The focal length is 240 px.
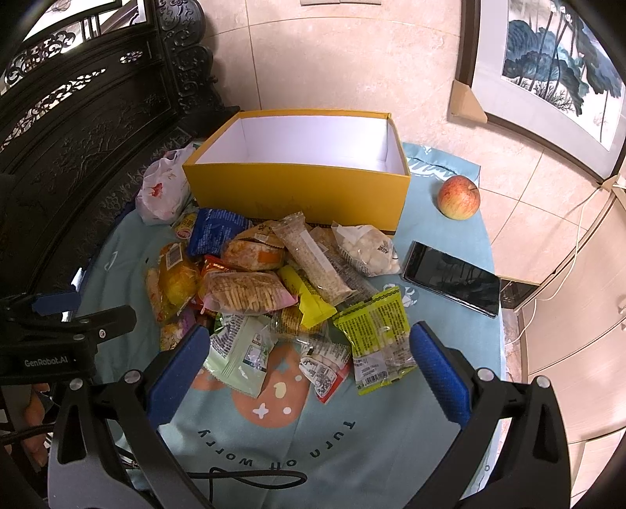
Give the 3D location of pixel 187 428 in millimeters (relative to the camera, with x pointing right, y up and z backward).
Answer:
(-144, -202, -201)

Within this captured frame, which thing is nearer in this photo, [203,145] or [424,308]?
[424,308]

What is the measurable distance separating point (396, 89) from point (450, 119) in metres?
0.15

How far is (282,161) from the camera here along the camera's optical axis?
52.6 centimetres

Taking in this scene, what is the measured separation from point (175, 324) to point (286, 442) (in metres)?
0.19

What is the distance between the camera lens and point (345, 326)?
0.25m

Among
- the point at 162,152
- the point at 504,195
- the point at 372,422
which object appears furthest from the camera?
the point at 504,195

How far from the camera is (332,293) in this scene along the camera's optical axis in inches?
9.86

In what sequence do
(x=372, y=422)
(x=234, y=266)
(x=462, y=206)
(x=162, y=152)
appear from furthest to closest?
(x=162, y=152)
(x=462, y=206)
(x=234, y=266)
(x=372, y=422)

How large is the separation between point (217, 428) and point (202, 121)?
64.8 cm

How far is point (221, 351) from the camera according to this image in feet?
0.75

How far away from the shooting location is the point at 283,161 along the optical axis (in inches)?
20.71

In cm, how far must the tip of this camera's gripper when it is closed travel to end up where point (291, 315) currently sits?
13.4

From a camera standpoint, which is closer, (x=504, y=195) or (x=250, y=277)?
(x=250, y=277)

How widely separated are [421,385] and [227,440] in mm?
228

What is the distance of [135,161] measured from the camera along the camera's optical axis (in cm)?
40.0

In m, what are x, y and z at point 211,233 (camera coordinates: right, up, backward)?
(-0.136, 0.031, -0.309)

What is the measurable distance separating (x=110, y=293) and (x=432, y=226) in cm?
56.2

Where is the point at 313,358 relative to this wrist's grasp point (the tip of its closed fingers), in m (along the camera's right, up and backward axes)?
(0.003, -0.066, -0.097)

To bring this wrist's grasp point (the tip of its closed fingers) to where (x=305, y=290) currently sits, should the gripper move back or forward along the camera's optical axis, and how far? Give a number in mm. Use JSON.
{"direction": "forward", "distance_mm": 119}

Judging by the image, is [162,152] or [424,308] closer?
[424,308]

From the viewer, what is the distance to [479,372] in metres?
0.06

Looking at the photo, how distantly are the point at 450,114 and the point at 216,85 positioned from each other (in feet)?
1.97

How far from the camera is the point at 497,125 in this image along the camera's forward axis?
361mm

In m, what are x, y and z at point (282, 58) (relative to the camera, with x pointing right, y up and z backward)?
(-0.065, 0.462, -0.417)

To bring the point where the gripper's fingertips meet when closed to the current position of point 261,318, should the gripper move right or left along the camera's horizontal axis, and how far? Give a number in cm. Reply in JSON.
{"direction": "left", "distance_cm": 5.6}

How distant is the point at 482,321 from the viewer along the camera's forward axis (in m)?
0.26
